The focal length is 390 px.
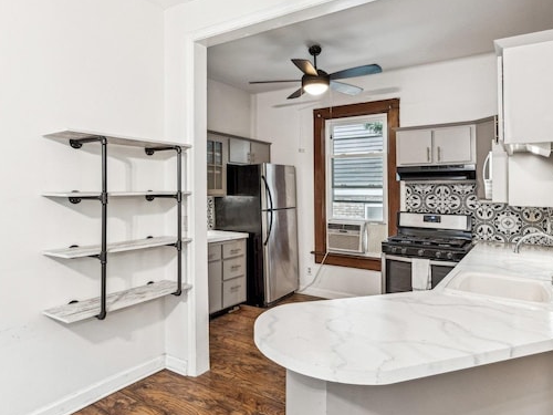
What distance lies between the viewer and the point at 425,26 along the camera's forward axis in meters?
3.30

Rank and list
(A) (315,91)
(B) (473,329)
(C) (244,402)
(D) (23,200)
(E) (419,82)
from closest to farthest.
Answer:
(B) (473,329) → (D) (23,200) → (C) (244,402) → (A) (315,91) → (E) (419,82)

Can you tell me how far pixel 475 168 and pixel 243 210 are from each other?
2486mm

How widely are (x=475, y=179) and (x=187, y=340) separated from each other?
309cm

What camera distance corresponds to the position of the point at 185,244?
2.85 m

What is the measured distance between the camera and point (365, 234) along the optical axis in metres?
4.77

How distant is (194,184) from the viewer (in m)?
2.86

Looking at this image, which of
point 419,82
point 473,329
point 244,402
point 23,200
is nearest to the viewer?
point 473,329

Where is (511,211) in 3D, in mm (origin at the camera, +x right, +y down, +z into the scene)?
(2330, 41, 3950)

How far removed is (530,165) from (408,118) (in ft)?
8.85

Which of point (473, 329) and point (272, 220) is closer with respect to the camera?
point (473, 329)

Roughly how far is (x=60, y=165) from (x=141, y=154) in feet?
1.92

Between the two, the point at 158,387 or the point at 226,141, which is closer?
the point at 158,387

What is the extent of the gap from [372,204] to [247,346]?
7.68ft

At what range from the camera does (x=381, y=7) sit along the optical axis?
9.62ft

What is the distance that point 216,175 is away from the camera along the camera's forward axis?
174 inches

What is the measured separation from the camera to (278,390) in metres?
2.68

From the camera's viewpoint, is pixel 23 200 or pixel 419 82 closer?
pixel 23 200

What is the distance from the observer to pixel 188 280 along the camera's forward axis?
9.42 feet

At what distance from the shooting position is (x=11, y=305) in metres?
2.06

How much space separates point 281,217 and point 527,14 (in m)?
3.02

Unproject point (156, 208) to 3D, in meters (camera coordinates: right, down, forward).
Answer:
(-0.91, 0.01, 2.87)

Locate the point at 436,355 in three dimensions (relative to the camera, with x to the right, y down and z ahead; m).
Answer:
(0.46, 0.43, 1.15)
